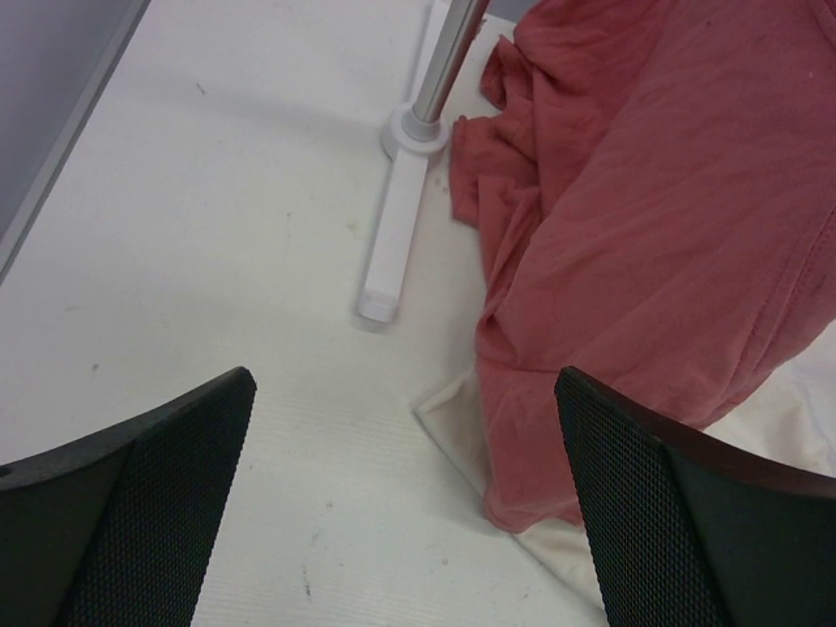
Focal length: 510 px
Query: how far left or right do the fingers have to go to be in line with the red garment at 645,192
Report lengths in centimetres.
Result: Right 12.8 centimetres
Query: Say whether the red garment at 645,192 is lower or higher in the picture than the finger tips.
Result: Higher
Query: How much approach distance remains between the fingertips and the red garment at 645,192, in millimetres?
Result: 152 millimetres
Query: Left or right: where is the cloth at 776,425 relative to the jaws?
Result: Right
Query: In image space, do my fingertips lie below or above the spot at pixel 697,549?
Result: Above
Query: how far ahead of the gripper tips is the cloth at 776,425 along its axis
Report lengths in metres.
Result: 0.138 metres
